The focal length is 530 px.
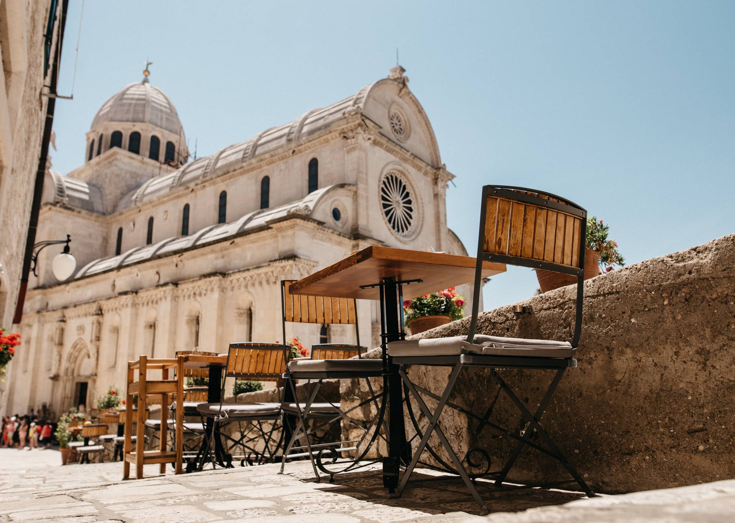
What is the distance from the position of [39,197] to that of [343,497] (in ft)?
39.4

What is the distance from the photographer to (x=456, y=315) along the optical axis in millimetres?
7633

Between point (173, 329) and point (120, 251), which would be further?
point (120, 251)

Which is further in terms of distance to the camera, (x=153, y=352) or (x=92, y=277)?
(x=92, y=277)

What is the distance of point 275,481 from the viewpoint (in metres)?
3.35

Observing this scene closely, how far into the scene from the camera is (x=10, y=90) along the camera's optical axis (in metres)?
5.42

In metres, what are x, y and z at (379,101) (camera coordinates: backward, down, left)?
(-22.94, -6.91, -0.54)

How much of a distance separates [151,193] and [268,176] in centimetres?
1022

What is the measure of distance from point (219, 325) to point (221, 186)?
366 inches

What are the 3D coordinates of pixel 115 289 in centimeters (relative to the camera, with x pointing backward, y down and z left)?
(-2552, 133, 1214)

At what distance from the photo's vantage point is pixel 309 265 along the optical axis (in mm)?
17859

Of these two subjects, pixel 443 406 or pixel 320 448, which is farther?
pixel 320 448

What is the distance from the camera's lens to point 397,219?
2297cm

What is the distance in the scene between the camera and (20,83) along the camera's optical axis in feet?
18.0

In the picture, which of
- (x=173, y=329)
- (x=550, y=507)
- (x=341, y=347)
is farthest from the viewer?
(x=173, y=329)

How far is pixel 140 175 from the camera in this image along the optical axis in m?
35.2

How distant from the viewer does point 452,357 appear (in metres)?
2.25

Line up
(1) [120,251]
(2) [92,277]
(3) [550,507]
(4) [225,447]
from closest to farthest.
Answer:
(3) [550,507] < (4) [225,447] < (2) [92,277] < (1) [120,251]

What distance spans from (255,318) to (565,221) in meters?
16.7

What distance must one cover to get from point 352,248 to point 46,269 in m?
20.4

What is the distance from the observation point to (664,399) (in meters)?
2.22

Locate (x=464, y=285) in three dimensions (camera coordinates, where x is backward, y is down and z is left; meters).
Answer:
(-26.66, 1.21, -4.88)

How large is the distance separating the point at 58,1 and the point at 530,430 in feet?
37.6
